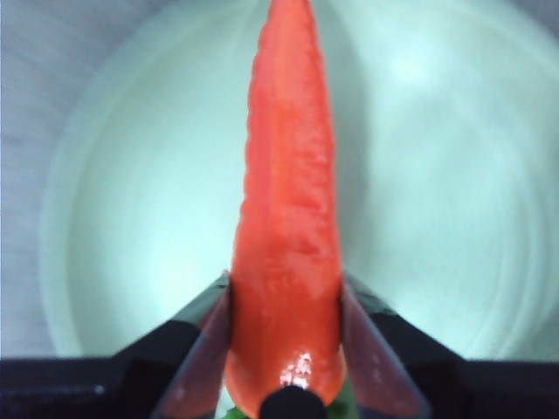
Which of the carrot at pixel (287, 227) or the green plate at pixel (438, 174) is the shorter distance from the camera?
The carrot.
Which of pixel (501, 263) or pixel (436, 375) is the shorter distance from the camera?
Pixel (436, 375).
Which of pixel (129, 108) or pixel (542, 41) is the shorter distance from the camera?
Pixel (542, 41).
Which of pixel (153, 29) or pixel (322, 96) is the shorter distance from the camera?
Pixel (322, 96).
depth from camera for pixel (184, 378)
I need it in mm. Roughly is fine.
75 mm.
